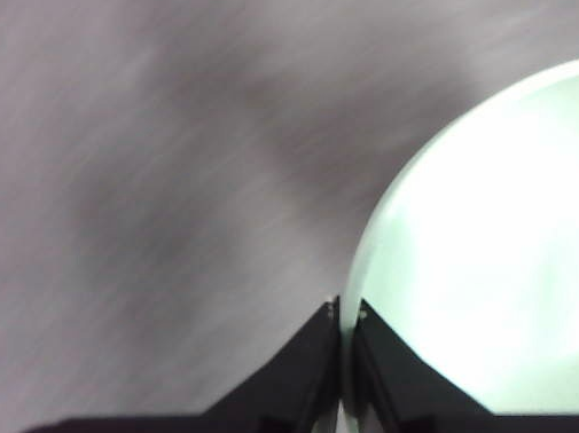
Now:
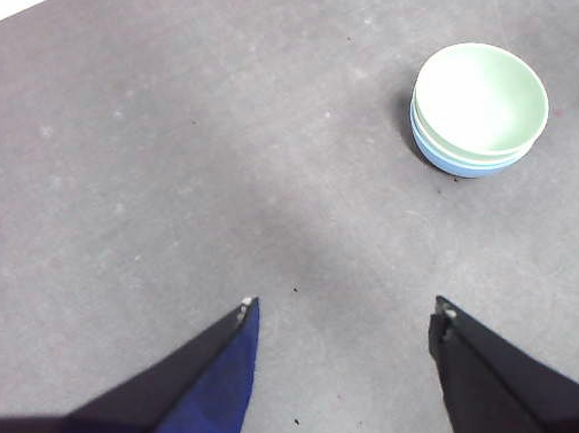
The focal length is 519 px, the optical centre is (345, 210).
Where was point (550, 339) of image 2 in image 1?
out of view
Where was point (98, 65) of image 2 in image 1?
out of view
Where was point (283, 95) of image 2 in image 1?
out of view
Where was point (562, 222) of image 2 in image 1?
out of view
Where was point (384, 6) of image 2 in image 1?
out of view
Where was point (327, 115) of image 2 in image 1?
[504, 23]
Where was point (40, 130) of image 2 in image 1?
out of view
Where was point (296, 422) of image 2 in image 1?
out of view
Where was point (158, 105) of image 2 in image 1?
out of view
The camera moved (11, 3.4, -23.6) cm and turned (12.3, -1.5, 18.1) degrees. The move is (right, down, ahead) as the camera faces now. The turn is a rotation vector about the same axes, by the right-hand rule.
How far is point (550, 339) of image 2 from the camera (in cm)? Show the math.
In image 1: out of view, so can't triangulate
Estimated depth: about 51.0 cm
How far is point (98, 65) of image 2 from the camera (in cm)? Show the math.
In image 1: out of view, so can't triangulate
Estimated depth: about 64.9 cm
